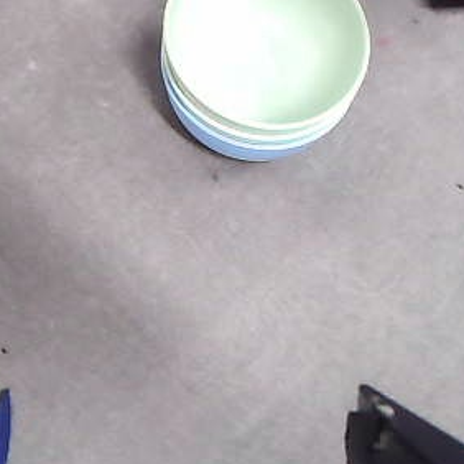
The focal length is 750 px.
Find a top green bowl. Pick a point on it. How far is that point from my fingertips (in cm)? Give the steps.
Where the fingertips would meet: pixel (180, 413), depth: about 13.3 cm
Top green bowl: pixel (265, 40), depth: about 58.8 cm
Ahead = object depth - fingertip depth = 58.8 - 13.3 = 45.5 cm
Right of the fingertips: about 6.6 cm
Down from the fingertips: about -20.2 cm
Straight-line distance = sqrt(ahead^2 + right^2 + down^2) = sqrt(45.5^2 + 6.6^2 + (-20.2)^2) = 50.2 cm
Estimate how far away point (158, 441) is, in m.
0.471
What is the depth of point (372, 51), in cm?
60.1
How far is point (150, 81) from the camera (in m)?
0.570
